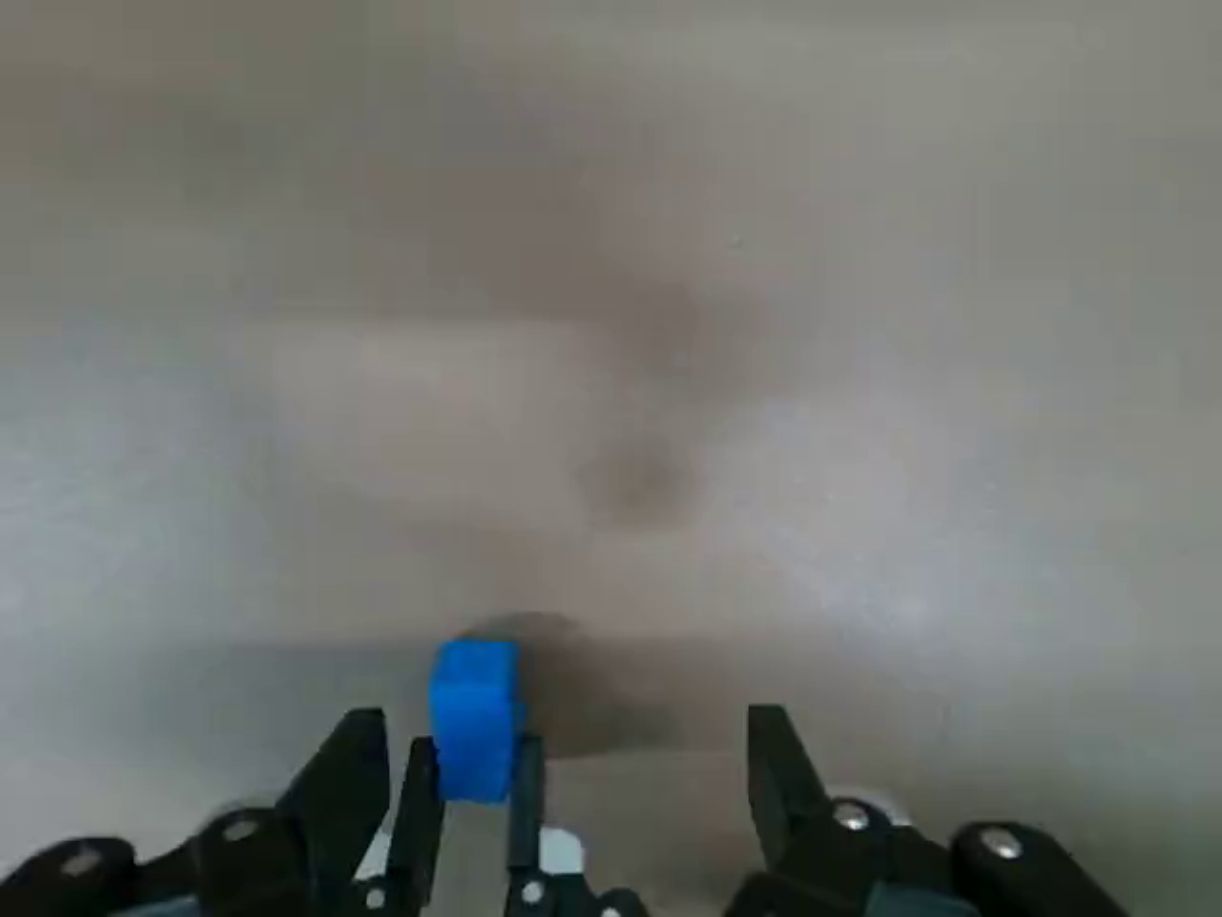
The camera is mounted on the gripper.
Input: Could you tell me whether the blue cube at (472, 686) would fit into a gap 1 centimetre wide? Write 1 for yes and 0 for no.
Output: 0
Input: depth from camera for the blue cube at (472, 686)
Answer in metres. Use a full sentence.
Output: Relative to the camera, the blue cube at (472, 686) sits at a depth of 0.169 metres.
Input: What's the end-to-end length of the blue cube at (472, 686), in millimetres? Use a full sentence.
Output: The overall length of the blue cube at (472, 686) works out to 37 millimetres.
